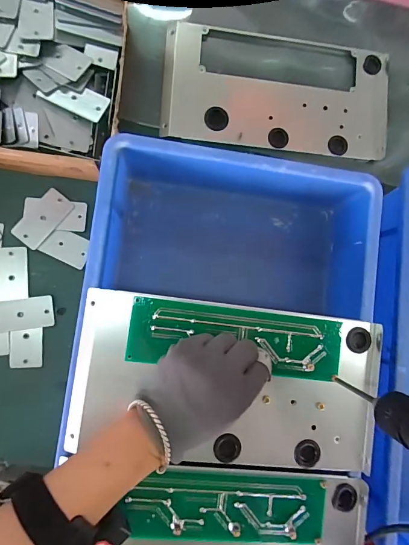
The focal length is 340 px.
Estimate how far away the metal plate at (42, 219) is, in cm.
38.9
